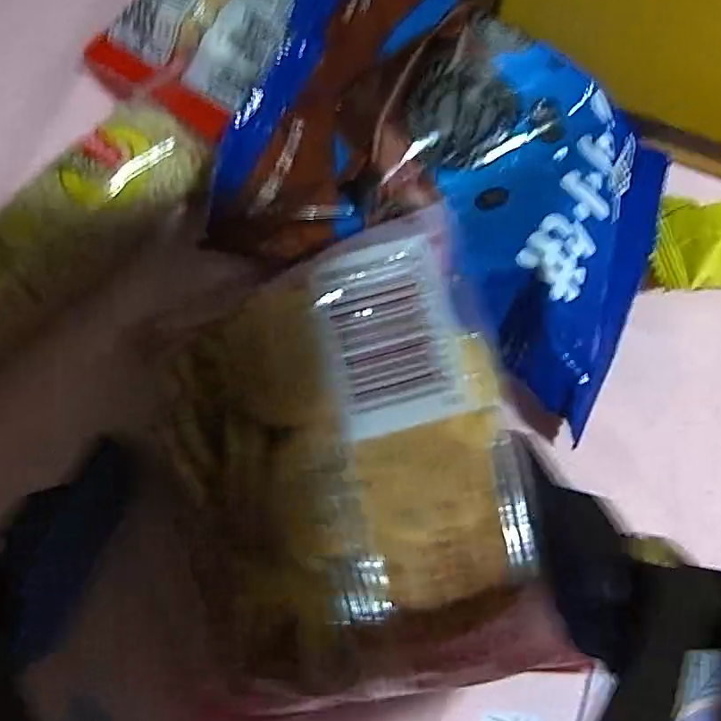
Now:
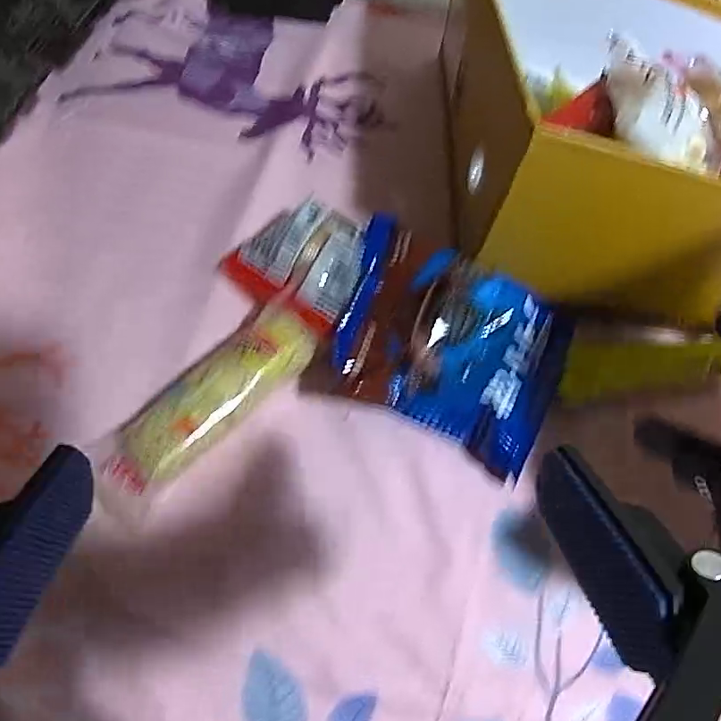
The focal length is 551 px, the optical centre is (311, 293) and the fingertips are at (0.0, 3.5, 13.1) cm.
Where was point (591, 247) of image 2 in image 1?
out of view
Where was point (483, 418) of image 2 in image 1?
[524, 300]
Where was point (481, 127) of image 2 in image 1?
out of view
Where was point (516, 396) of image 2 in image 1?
[586, 264]
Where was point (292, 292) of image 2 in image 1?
[174, 77]
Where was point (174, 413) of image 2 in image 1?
out of view
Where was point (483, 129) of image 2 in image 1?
out of view
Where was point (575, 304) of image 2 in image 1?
[669, 124]
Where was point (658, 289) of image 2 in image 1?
out of view
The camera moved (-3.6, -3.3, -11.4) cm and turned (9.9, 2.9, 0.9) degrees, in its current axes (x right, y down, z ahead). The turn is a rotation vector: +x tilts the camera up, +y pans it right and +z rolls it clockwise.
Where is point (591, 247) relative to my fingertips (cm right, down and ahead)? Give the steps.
Match in image 1: out of view, so can't triangulate
Depth ≈ 22.2 cm
Right of the camera ≈ 12.5 cm
Down from the camera ≈ -2.0 cm
Offset = (right, down, depth) - fingertips = (12.5, -2.0, 22.2) - (0.0, 3.5, 13.1) = (12.5, -5.5, 9.1) cm
Is that point where the fingertips would close? no
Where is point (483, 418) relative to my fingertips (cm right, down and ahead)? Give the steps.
Match in image 1: (524, 300)
Lens distortion: too large to triangulate
Depth ≈ 22.3 cm
Right of the camera ≈ 7.4 cm
Down from the camera ≈ 5.3 cm
Offset = (right, down, depth) - fingertips = (7.4, 5.3, 22.3) - (0.0, 3.5, 13.1) = (7.4, 1.8, 9.2) cm
Is that point where the fingertips would close? no
